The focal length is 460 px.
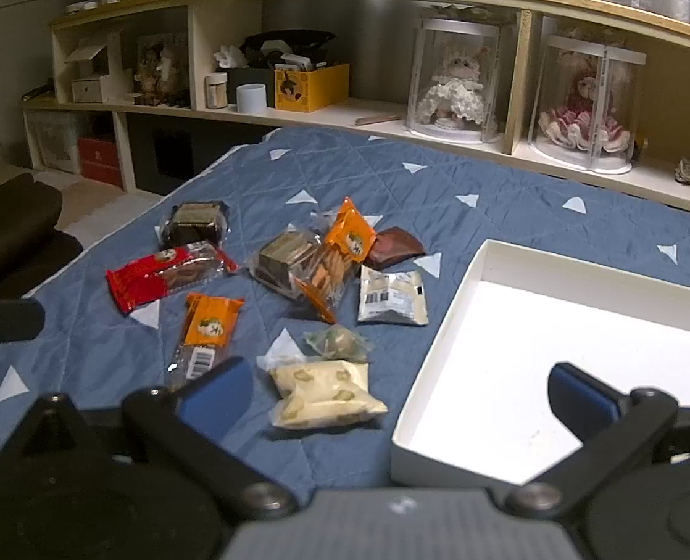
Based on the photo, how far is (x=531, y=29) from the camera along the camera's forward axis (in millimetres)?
593

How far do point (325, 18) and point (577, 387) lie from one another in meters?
1.147

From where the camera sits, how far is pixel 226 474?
0.065 metres

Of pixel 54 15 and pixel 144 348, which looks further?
pixel 54 15

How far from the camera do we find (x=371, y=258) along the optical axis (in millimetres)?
501

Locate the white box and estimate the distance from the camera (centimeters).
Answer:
(587, 338), 40.5 centimeters

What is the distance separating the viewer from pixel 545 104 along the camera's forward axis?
73.2 centimetres

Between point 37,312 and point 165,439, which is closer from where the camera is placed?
point 165,439

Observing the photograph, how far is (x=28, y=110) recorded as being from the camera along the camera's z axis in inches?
53.89

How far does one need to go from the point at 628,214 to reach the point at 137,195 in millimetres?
1210

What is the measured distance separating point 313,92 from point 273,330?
657 mm

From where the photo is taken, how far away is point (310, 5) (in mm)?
1021

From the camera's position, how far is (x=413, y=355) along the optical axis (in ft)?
1.341

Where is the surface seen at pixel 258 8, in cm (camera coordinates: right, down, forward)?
(-24.0, -68.1, 101.3)

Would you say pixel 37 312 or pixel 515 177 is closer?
pixel 37 312

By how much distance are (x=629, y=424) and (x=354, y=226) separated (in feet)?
1.404

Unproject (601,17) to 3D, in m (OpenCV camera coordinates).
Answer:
(0.369, -0.391, 0.522)

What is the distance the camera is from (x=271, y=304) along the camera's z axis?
1.506 ft
